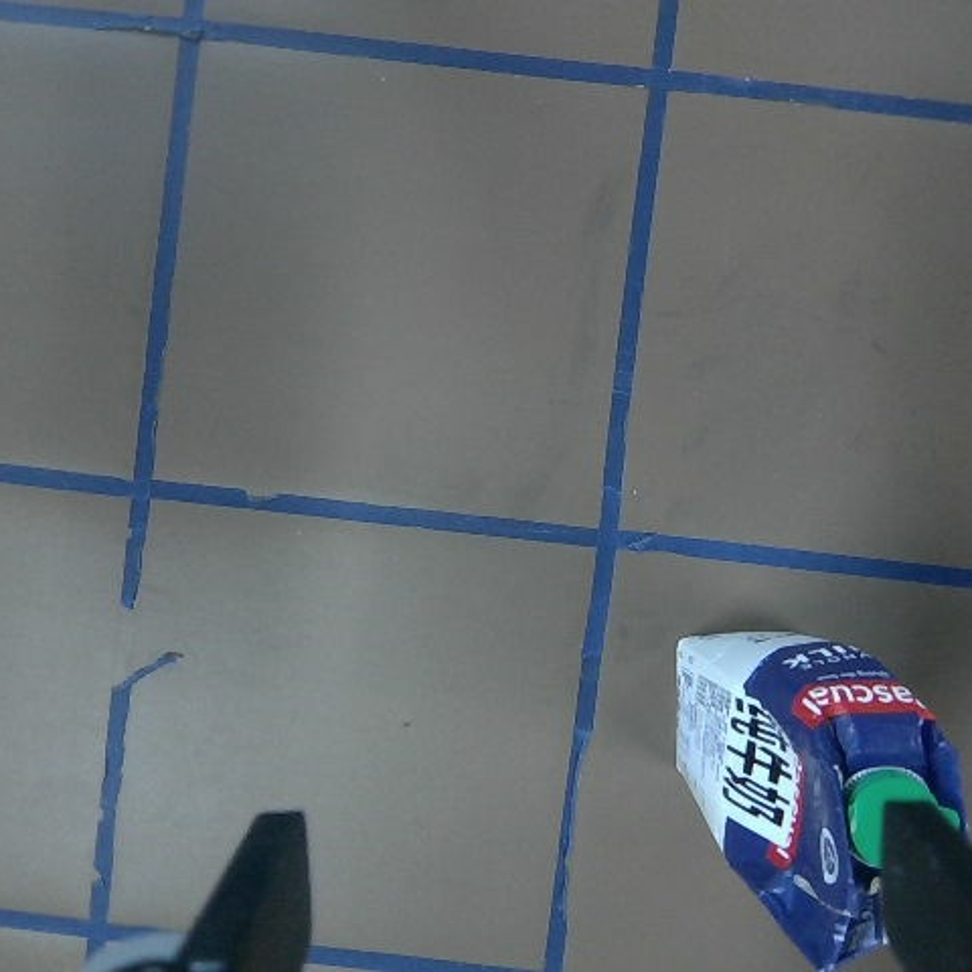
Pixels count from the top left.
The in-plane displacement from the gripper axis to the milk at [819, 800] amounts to 90 mm to the right and 67 mm down.
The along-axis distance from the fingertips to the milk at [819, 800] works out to 154 mm.
